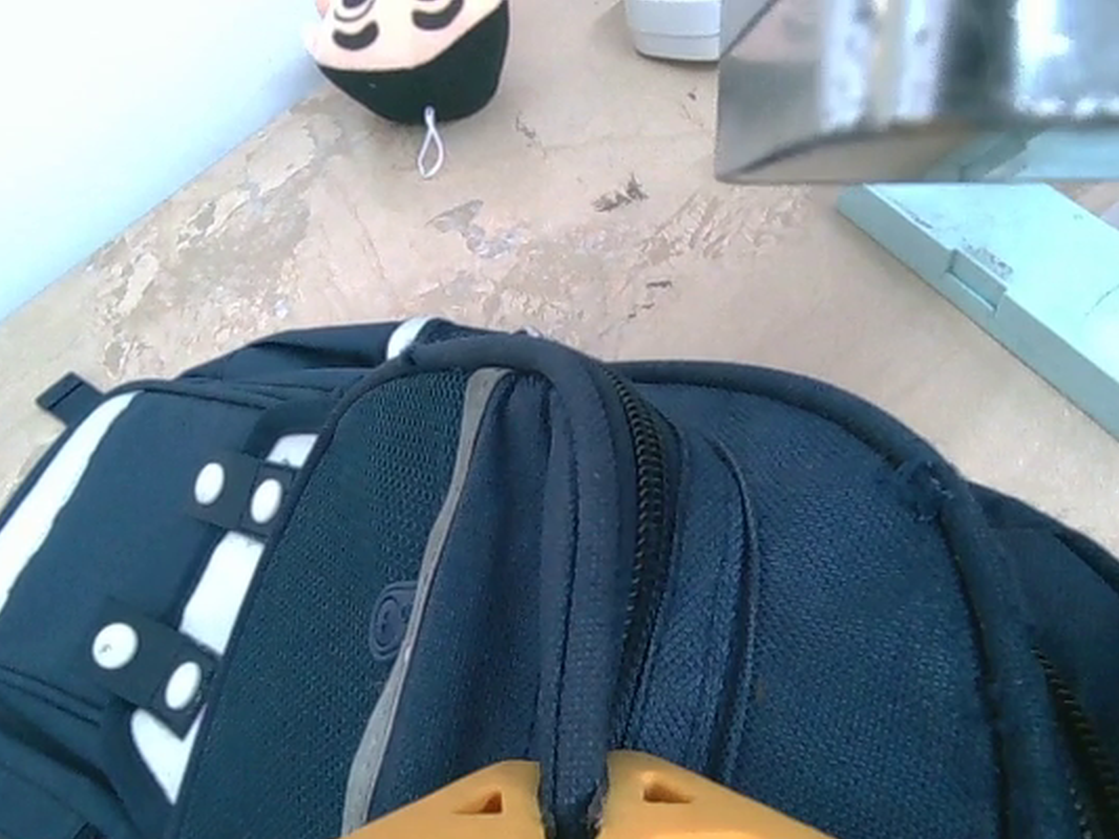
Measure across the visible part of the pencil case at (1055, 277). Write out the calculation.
True span: about 7.1 cm
Edges: (1002, 344), (1101, 220)
Span in pixels = sqrt((1101 - 1002)^2 + (344 - 220)^2) = 159 px
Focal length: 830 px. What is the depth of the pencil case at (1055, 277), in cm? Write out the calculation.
Depth = focal length * true span / span in pixels = 830 * 7.1 / 159 = 37.1 cm
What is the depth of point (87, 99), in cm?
50.3
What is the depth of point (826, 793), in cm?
9.7
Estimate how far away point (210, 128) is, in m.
0.570
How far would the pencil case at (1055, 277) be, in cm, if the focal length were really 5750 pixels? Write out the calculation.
Depth = focal length * true span / span in pixels = 5750 * 7.1 / 159 = 256.8 cm
